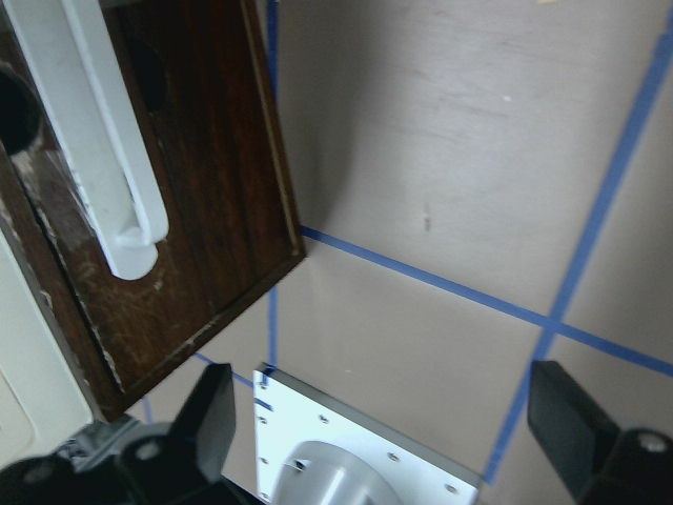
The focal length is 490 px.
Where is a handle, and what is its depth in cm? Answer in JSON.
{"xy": [64, 39], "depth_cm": 22.0}
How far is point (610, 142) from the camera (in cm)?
27.0
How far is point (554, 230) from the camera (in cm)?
30.9
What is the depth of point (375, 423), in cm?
48.2
